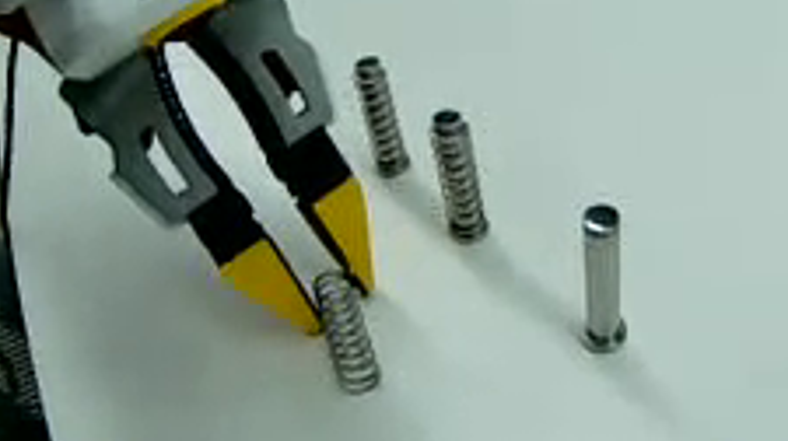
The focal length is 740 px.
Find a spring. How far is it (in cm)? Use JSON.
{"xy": [344, 330], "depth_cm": 25.4}
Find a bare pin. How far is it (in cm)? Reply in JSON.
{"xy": [604, 274], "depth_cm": 22.9}
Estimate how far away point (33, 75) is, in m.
0.566
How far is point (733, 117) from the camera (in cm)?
34.2
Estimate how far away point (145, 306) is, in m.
0.312
